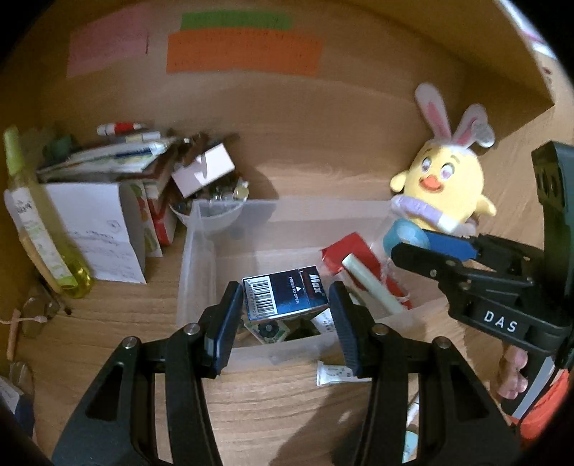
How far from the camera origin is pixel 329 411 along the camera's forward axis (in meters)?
0.145

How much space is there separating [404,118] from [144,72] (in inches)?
16.49

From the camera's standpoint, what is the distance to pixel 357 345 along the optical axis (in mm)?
69

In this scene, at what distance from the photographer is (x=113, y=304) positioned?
18.7 cm

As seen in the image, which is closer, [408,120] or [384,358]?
[384,358]

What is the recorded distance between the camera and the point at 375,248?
31.4 cm

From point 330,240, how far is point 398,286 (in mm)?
113

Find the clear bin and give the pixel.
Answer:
(201, 251)

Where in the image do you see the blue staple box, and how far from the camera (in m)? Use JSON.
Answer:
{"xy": [283, 298], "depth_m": 0.121}

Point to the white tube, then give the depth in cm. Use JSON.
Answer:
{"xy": [335, 372], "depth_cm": 16.6}

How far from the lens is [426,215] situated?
28.6cm

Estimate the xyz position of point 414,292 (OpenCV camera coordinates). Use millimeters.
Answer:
(165, 78, 244)

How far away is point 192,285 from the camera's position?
162mm

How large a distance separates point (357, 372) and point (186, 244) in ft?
0.526

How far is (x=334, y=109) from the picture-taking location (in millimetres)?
291

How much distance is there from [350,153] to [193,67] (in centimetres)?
27.9

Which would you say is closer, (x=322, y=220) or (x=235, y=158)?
(x=322, y=220)

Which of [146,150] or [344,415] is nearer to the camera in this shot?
[344,415]

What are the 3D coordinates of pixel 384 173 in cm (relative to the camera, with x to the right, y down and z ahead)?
(19.0, -11.4, 39.0)

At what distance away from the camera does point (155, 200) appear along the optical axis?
21.3 cm
